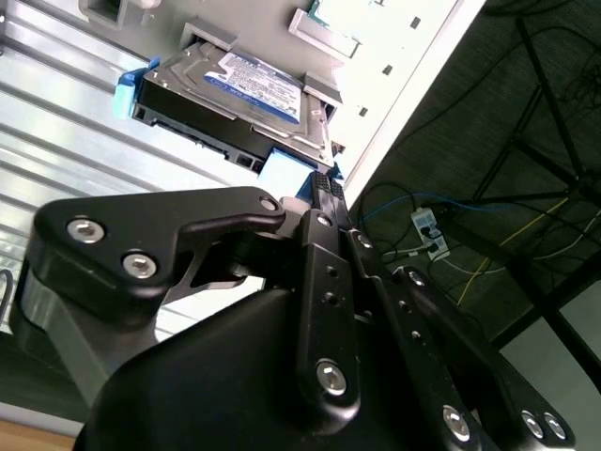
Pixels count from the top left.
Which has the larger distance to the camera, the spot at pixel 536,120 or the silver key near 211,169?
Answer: Silver key not visible
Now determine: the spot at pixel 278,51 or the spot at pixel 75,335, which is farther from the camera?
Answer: The spot at pixel 278,51
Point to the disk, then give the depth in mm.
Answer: 236,85, 216 millimeters
